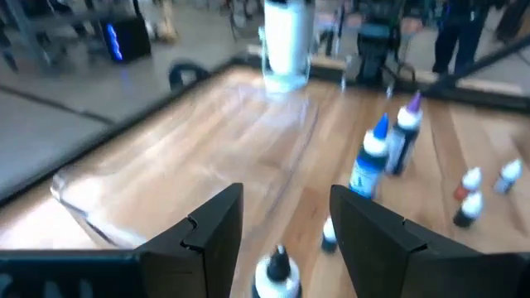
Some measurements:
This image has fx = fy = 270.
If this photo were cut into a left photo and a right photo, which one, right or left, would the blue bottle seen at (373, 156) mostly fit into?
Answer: Right.
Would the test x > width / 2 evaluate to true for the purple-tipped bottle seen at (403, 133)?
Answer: Yes.
